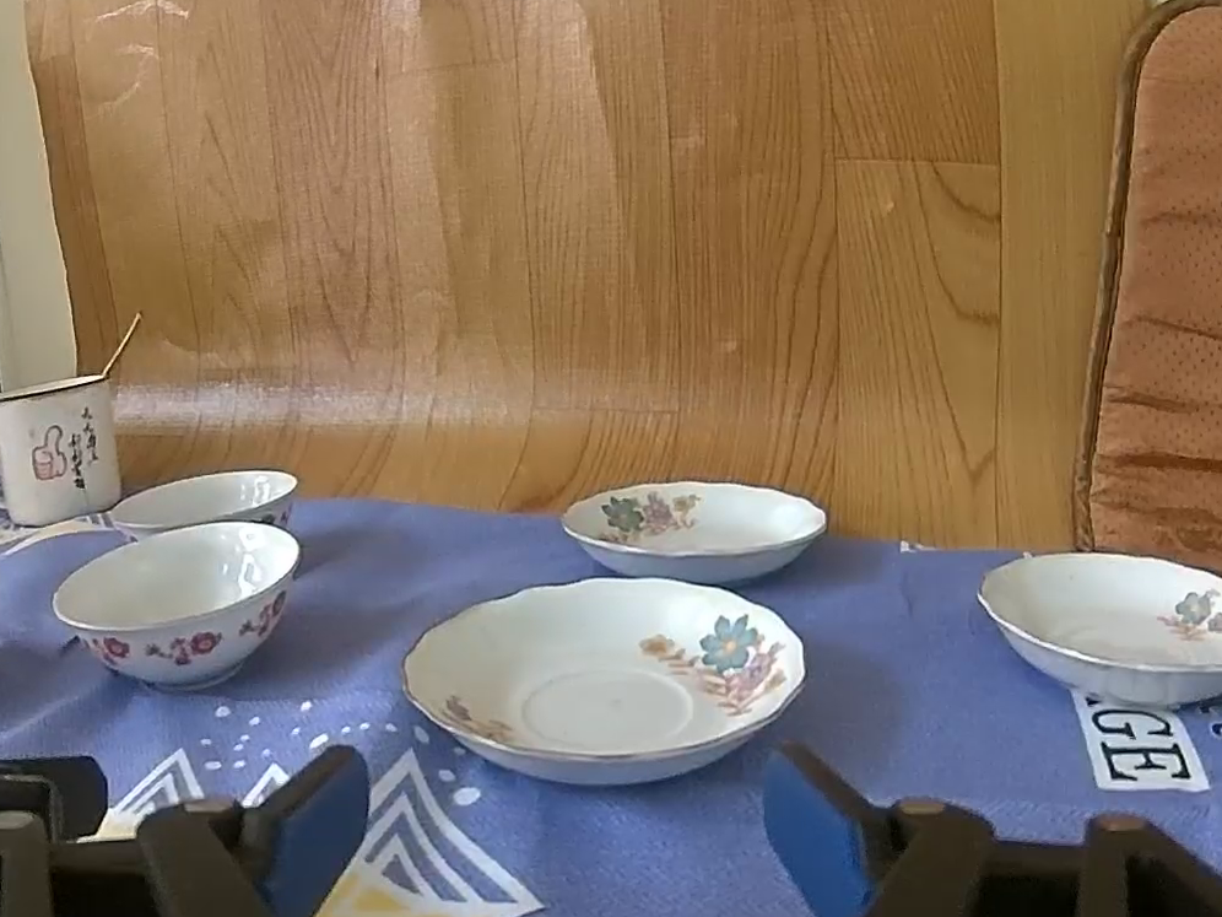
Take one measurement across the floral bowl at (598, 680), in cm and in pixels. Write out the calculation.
Real size ≈ 11.3 cm
Edge pixels: (404, 681), (803, 681)
Size in the image = 803 − 404 = 399 px
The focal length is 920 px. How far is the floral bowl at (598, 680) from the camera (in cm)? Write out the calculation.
Distance from the camera = focal length × real size / size in the image = 920 × 11.3 / 399 = 26.1 cm
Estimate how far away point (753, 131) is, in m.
0.441
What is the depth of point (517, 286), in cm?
52.0
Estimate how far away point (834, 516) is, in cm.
45.6
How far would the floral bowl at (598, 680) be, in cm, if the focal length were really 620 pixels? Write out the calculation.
Distance from the camera = focal length × real size / size in the image = 620 × 11.3 / 399 = 17.6 cm
